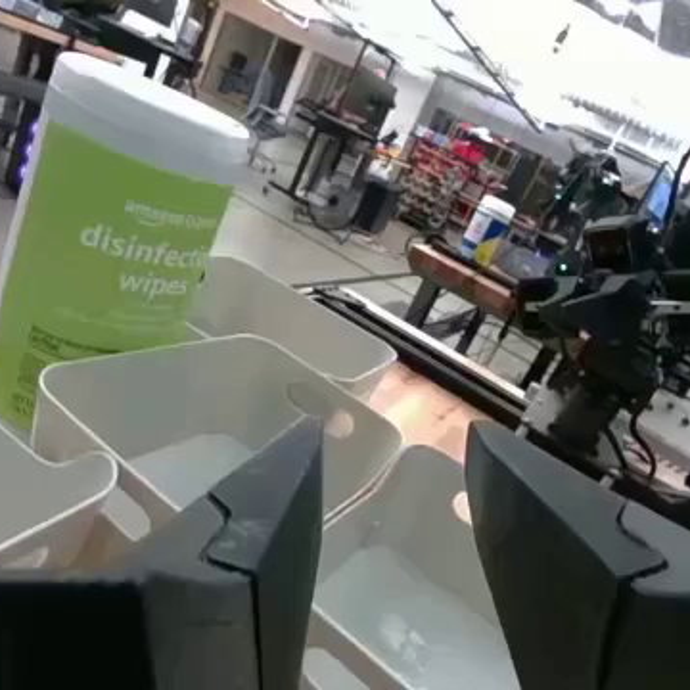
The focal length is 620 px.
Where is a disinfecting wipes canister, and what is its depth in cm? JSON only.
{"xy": [137, 161], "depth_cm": 29.8}
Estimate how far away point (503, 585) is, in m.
0.09
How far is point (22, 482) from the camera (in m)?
0.28
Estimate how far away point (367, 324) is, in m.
0.83
